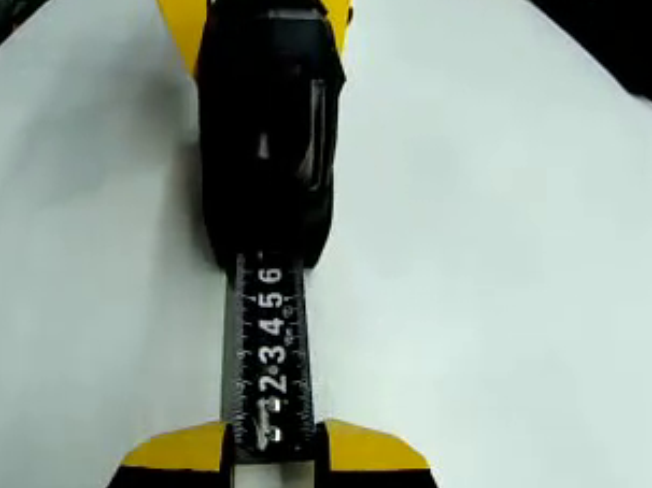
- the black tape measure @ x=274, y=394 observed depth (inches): 4.7
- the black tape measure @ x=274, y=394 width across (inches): 0.8
